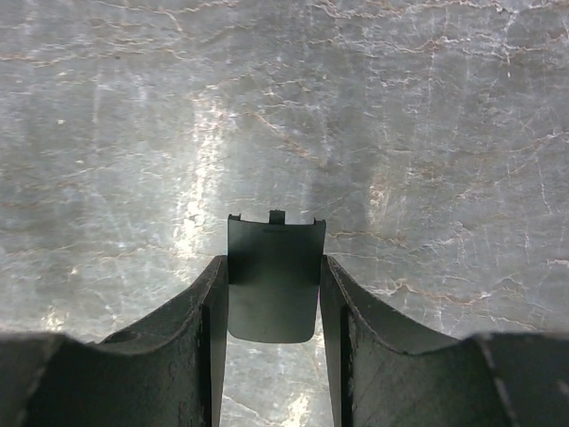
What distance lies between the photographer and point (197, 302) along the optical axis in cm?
9.6

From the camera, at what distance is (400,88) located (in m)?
0.191

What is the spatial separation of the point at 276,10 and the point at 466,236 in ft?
0.517

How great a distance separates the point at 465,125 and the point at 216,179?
5.40 inches

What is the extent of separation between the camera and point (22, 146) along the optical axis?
8.97 inches

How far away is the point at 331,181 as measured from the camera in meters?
0.206

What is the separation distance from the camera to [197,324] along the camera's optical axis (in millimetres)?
84

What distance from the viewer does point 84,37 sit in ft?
0.682

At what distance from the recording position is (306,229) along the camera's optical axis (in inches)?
5.55

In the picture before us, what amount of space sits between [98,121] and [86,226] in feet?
0.219

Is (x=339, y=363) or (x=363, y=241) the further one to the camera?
(x=363, y=241)

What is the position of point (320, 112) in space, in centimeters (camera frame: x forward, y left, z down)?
(19.9, -1.9, -5.4)

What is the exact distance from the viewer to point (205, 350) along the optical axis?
0.086 metres

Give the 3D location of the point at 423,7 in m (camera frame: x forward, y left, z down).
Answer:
(0.181, -0.068, -0.102)

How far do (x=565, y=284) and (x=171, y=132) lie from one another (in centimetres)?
23.5

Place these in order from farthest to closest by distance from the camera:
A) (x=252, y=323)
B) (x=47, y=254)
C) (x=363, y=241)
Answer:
(x=47, y=254) > (x=363, y=241) > (x=252, y=323)

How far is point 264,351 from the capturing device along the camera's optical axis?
0.768 ft

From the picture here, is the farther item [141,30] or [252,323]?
[141,30]

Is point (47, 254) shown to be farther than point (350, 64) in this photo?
Yes

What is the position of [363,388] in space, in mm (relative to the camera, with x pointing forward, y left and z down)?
(70, -15, 34)

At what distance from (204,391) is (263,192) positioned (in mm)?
138

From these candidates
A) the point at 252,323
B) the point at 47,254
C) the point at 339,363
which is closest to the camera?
the point at 339,363

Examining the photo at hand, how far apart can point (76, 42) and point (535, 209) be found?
27.0 cm
